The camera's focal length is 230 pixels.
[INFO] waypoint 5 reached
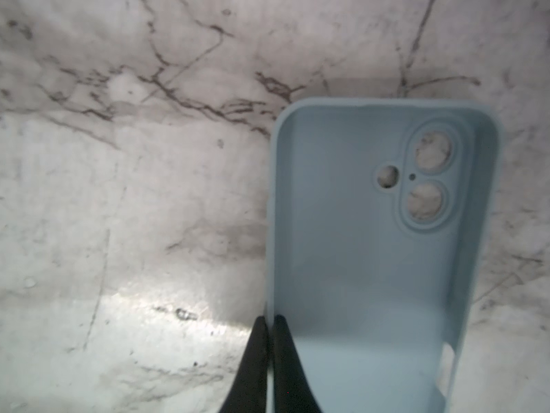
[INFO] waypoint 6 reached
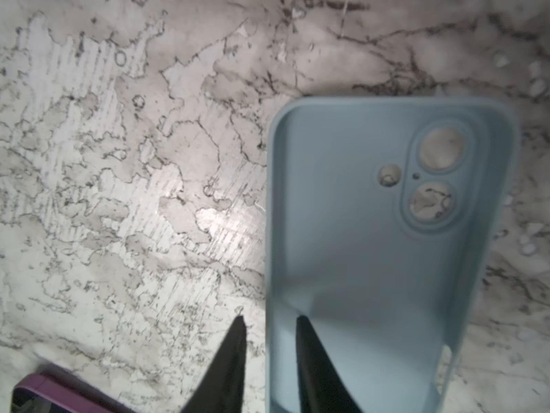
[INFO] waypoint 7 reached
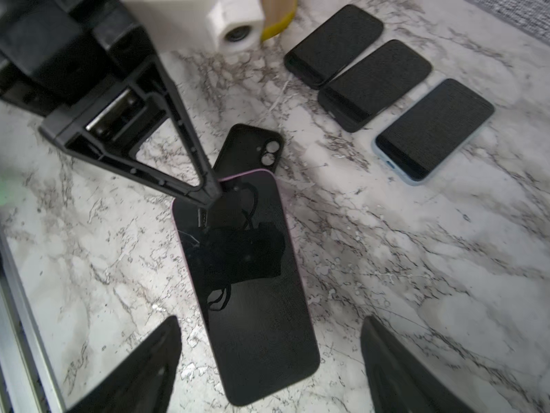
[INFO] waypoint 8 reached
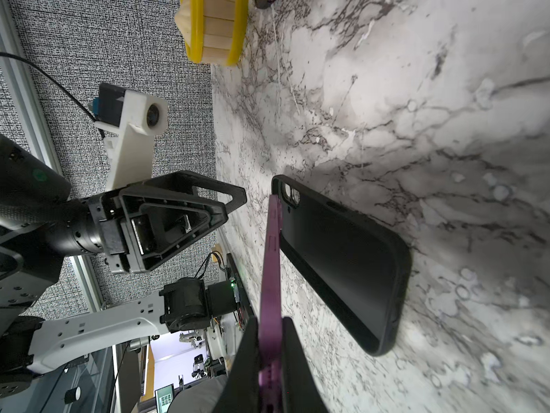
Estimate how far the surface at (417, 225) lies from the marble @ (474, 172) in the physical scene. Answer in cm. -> 3 cm
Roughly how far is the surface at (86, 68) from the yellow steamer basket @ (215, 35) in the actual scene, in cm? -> 42 cm
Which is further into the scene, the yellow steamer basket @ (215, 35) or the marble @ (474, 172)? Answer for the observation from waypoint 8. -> the yellow steamer basket
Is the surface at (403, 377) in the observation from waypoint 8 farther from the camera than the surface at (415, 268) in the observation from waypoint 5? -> yes
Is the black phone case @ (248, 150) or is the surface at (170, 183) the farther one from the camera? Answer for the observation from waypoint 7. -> the black phone case @ (248, 150)
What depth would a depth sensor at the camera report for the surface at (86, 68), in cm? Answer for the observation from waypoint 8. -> 50 cm
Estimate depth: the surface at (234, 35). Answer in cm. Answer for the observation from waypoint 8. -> 29 cm
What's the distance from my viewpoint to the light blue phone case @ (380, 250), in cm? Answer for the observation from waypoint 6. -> 9 cm
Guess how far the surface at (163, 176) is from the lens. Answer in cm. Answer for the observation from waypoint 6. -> 10 cm
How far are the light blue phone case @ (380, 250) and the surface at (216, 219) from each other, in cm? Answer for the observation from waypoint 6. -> 7 cm
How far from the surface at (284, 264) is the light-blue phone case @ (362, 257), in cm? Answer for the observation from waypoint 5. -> 3 cm
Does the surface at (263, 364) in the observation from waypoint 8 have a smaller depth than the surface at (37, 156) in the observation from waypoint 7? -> yes
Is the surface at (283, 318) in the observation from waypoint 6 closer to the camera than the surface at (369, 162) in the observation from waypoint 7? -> yes
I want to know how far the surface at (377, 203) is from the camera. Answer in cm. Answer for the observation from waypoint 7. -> 26 cm
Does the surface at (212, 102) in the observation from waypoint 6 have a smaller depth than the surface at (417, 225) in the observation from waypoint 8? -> yes
